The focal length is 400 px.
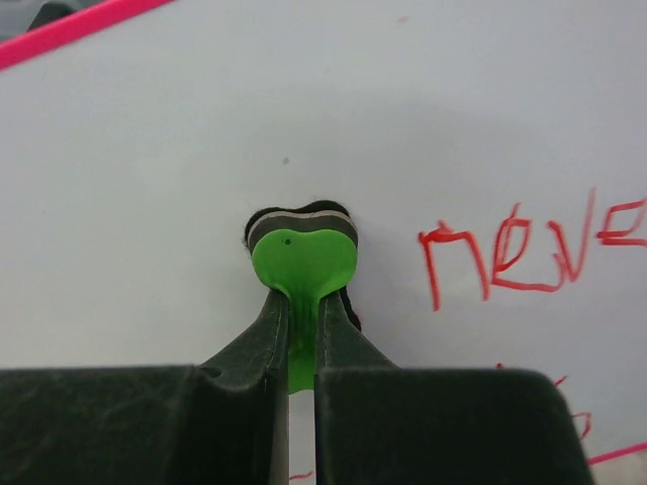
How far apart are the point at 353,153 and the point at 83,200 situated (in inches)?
3.64

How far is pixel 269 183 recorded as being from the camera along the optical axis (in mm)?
136

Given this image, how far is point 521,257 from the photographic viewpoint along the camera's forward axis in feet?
0.529

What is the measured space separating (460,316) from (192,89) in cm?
14.1

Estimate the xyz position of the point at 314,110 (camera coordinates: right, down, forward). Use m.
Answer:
(-0.004, -0.043, 0.126)

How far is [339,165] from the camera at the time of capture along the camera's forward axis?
0.444 ft

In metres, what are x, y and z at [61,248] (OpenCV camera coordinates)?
(-0.094, 0.001, 0.139)

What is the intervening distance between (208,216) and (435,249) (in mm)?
86

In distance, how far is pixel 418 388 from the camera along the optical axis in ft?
0.103

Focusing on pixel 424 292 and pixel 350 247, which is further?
pixel 424 292

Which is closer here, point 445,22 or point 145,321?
point 445,22

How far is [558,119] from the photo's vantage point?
0.451ft

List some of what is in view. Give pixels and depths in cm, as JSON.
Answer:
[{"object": "red letters", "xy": [505, 258], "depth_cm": 16.1}, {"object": "eraser", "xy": [303, 258], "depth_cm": 12.4}]

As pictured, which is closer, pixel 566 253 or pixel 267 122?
pixel 267 122

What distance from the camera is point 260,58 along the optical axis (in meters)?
0.118

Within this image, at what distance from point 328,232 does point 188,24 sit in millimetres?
72

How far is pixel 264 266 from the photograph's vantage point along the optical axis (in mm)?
123

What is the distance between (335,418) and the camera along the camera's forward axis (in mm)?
30
